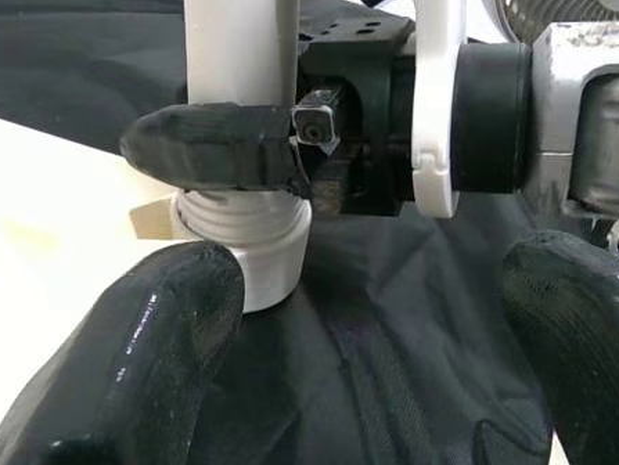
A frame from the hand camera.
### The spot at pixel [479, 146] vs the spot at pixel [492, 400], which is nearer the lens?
spot at pixel [479, 146]

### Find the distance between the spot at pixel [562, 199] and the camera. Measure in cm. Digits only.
14.7

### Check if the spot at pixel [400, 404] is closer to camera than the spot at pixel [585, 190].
No

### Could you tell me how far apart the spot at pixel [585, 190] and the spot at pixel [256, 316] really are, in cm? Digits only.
11.6

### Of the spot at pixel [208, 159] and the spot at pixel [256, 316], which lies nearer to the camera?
spot at pixel [208, 159]

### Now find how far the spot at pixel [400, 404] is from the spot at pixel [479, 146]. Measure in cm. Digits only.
8.8

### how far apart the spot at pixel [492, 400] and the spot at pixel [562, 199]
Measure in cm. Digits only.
7.8

